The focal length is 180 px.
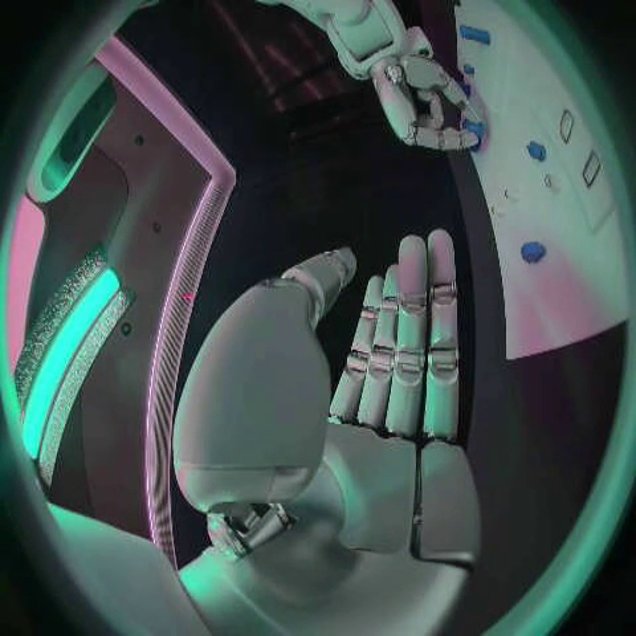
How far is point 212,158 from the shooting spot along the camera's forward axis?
1.506m

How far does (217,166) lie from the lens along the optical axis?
61.55 inches

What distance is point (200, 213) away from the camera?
1.454 m
